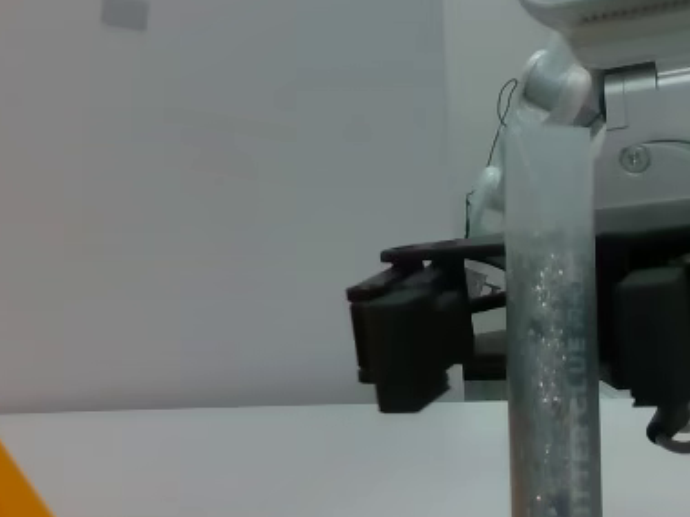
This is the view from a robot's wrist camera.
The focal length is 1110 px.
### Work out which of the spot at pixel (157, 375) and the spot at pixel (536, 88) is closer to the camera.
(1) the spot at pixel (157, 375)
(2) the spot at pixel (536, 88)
(1)

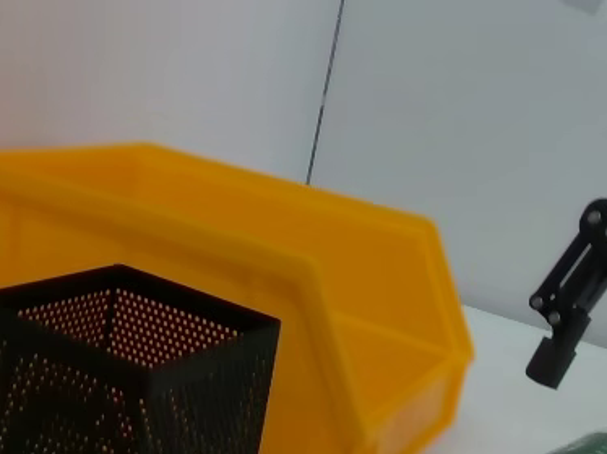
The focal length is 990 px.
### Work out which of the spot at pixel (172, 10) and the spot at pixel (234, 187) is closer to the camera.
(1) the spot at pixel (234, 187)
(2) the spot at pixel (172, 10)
(1)

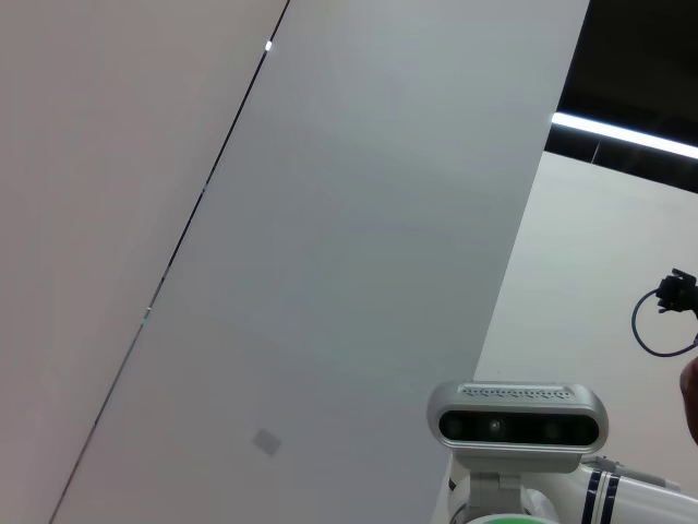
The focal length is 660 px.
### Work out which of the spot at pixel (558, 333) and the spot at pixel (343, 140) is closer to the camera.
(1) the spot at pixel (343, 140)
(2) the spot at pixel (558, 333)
(1)

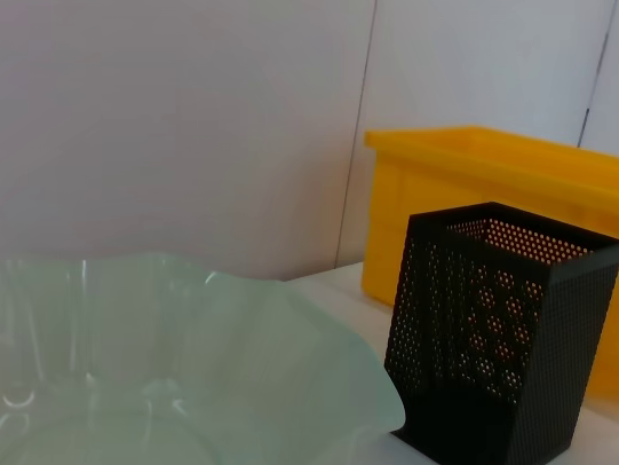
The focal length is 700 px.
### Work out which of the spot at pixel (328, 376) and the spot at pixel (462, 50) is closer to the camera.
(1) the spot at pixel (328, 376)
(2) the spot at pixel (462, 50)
(1)

